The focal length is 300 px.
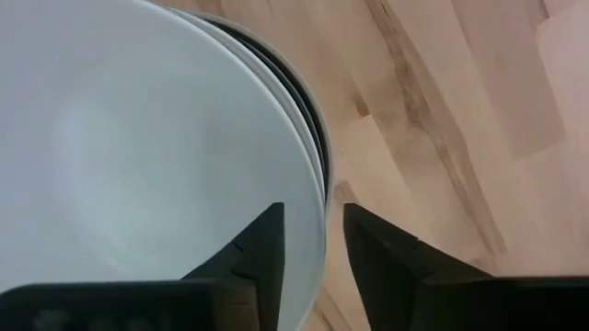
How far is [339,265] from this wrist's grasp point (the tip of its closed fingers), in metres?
0.209

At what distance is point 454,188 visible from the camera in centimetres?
26.4

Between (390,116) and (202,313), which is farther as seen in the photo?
(390,116)

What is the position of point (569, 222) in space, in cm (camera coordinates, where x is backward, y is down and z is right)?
(-26.3, 5.3, 24.6)

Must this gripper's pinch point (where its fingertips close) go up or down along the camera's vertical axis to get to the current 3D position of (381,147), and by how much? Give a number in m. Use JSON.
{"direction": "up", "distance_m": 0.033}

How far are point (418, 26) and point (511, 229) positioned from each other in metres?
0.200

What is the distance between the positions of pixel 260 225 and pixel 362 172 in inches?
7.83

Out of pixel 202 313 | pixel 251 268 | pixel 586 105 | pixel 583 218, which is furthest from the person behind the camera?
pixel 583 218

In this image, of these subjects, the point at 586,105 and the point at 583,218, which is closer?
the point at 586,105

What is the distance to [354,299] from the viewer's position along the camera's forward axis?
0.308m

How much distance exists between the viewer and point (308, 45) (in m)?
0.241

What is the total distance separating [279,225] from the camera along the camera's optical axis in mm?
85

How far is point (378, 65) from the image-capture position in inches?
9.47

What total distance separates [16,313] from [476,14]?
286mm

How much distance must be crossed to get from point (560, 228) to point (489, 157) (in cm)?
9.7

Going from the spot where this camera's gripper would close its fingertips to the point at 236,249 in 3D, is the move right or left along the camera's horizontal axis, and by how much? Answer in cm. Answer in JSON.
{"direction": "left", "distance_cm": 2.3}

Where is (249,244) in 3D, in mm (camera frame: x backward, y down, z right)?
(-72, 19, -10)

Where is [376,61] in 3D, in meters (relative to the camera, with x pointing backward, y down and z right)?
(-0.240, -0.083, 0.068)

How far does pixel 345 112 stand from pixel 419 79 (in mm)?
64

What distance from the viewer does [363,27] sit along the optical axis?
0.766 feet

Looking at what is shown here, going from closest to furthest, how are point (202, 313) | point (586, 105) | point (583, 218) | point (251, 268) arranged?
point (202, 313), point (251, 268), point (586, 105), point (583, 218)

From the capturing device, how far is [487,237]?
27.4 cm

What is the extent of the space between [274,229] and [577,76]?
28.2 centimetres

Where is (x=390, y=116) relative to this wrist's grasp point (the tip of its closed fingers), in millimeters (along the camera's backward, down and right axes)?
(-142, -58, 72)

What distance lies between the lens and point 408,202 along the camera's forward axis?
272 mm

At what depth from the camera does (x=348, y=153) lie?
0.866 feet

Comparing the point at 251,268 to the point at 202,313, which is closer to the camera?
the point at 202,313
